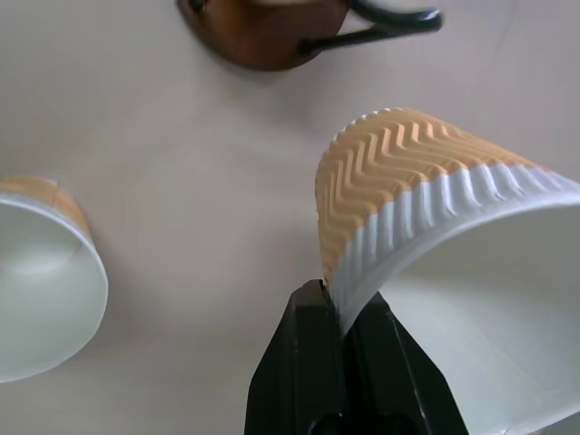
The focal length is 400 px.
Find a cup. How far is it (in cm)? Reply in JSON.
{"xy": [37, 282], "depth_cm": 22.1}
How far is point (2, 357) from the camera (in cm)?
19.1
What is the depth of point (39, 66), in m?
0.192
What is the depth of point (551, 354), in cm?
10.1
